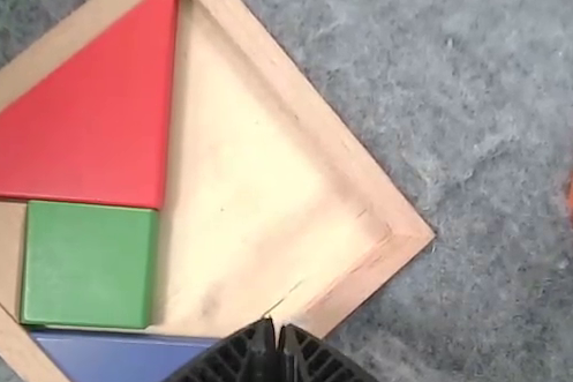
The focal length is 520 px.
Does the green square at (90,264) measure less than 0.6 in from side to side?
no
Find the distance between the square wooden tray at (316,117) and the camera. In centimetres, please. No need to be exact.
17 cm
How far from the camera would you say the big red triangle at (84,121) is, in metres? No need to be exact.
0.16 m
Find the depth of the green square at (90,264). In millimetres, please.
156 mm
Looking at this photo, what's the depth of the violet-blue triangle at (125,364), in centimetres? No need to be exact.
16 cm
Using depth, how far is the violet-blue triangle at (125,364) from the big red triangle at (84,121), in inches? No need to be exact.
3 in
